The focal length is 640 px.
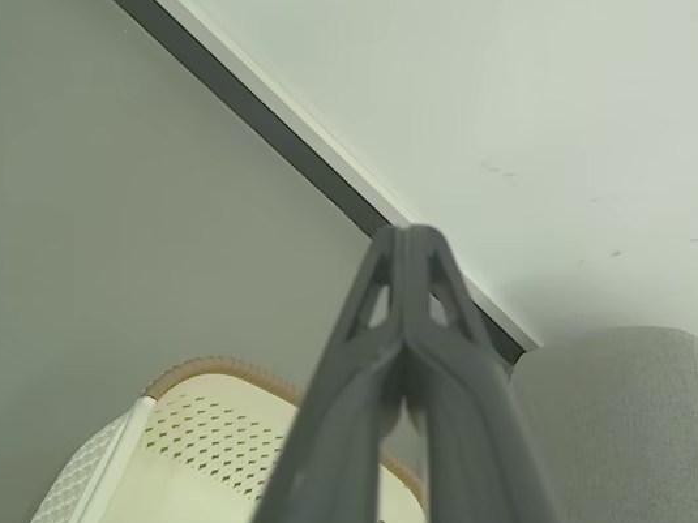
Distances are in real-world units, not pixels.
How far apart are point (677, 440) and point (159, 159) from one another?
586 mm

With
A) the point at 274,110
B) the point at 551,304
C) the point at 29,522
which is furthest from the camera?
the point at 551,304

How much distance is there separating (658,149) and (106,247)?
576mm

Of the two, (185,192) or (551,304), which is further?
(551,304)

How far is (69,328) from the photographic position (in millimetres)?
534

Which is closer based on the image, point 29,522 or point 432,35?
point 29,522

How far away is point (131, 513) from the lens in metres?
0.518

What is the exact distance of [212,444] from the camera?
1.691ft

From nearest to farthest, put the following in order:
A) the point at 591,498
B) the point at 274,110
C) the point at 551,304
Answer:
the point at 591,498 → the point at 274,110 → the point at 551,304

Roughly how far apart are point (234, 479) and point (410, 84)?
43.2 centimetres

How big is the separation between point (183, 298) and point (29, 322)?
142 millimetres

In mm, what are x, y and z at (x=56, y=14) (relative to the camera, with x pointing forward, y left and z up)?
(632, 290, 247)

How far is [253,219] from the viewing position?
2.358ft

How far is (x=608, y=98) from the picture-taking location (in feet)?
2.094

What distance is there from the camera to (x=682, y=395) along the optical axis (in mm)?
619

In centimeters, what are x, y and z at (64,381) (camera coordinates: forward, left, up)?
(51.8, 22.2, -9.4)

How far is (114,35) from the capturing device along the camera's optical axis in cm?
67.2

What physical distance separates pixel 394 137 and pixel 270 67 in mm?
161

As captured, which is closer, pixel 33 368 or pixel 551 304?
pixel 33 368

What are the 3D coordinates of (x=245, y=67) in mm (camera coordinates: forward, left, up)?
(698, 112, 217)

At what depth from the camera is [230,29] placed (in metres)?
0.680

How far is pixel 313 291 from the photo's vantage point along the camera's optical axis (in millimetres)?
747

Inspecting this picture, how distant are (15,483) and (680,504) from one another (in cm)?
54.2
